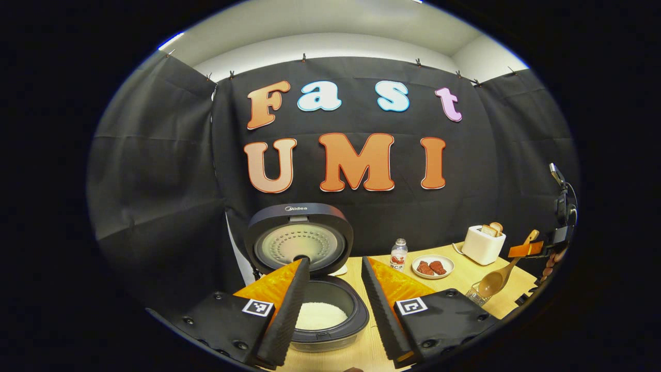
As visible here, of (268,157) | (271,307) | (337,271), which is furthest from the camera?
(268,157)

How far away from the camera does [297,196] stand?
84.9cm

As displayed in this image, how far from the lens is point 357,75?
0.71 meters

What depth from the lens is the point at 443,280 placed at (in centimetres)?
43.7

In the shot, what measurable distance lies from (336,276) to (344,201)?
0.40m

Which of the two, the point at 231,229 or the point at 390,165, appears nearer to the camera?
the point at 390,165

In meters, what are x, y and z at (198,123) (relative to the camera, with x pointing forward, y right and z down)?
(0.708, -0.822, -0.457)

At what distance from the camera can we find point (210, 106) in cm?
80.9

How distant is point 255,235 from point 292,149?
0.63m

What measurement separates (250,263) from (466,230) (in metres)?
1.58

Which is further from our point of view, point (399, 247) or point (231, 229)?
point (231, 229)

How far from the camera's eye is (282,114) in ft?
2.64

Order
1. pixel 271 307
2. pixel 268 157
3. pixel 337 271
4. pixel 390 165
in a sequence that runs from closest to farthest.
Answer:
pixel 271 307, pixel 337 271, pixel 390 165, pixel 268 157

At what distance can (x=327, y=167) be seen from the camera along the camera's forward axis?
0.79 meters

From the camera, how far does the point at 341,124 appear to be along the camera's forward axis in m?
0.76

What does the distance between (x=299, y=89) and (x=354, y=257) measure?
1106 mm

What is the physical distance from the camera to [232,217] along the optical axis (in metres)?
0.97

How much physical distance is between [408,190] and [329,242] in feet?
1.78

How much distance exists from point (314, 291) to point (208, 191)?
857mm

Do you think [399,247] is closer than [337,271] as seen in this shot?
Yes

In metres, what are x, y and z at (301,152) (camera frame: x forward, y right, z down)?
(0.812, -0.147, -0.205)

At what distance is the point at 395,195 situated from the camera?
2.441ft

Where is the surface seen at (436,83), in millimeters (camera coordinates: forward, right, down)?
(632, 627, -701)
